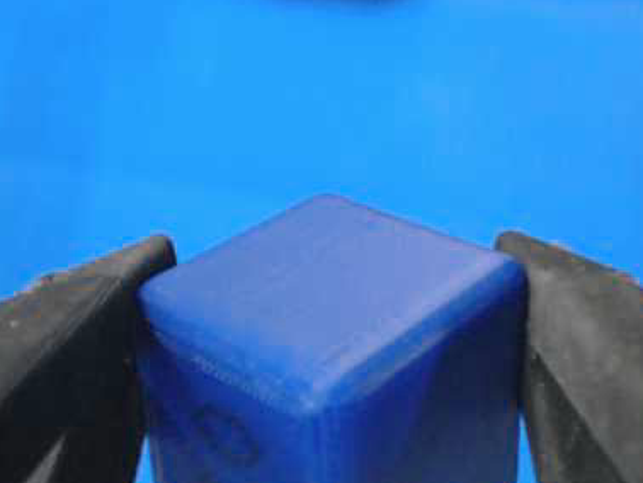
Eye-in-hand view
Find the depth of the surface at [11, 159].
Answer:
58.4 cm
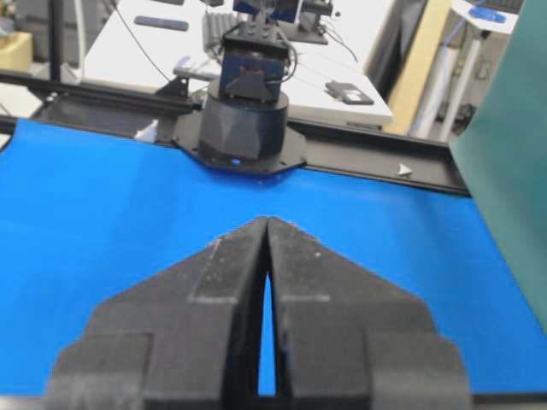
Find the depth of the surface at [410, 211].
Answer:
77.6 cm
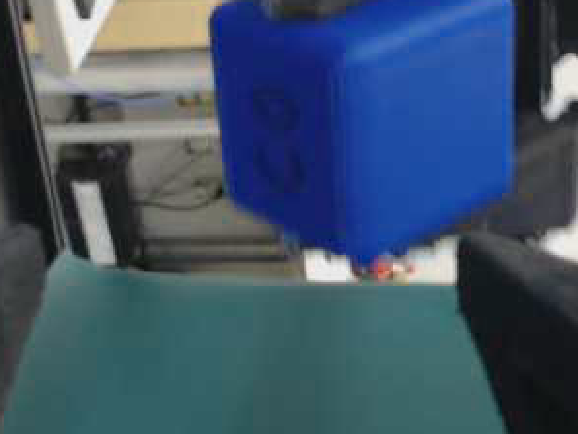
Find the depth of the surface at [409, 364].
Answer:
81.6 cm
